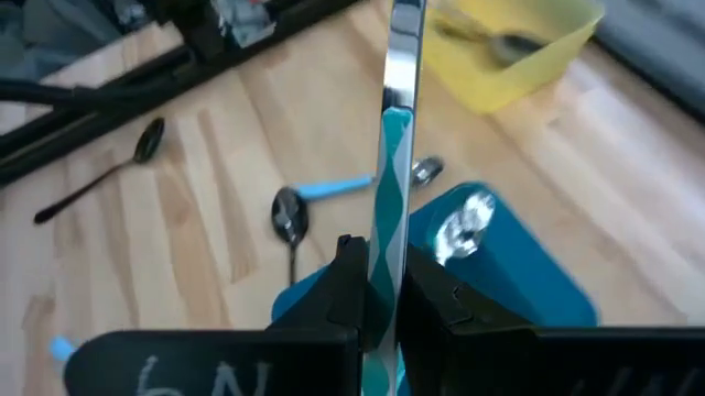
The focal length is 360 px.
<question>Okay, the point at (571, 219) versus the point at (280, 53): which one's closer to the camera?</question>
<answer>Looks like the point at (571, 219).</answer>
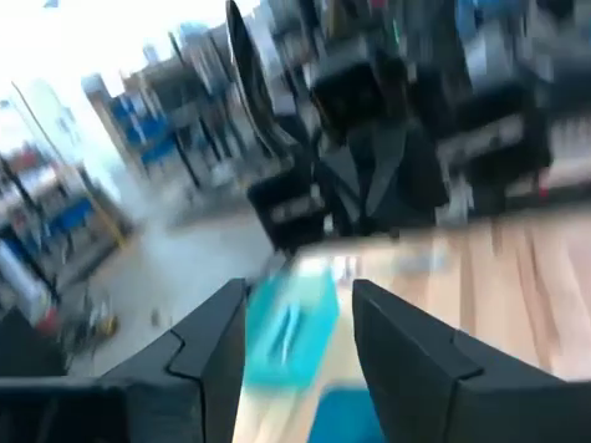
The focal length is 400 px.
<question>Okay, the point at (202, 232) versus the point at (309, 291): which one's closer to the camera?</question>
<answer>Looks like the point at (309, 291).</answer>
